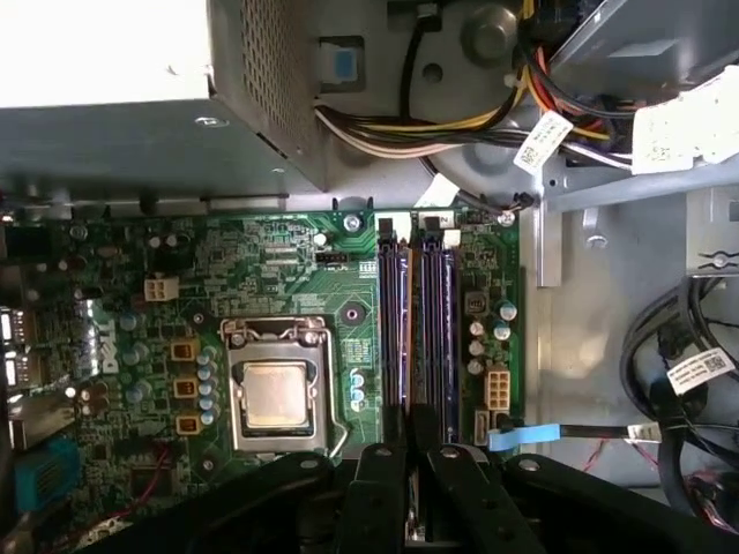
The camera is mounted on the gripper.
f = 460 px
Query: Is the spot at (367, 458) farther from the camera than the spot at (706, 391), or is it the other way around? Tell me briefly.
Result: The spot at (706, 391) is more distant.
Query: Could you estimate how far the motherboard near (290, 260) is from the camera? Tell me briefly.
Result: The depth is 21.8 centimetres.
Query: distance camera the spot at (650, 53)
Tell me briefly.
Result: 15.6 centimetres from the camera.
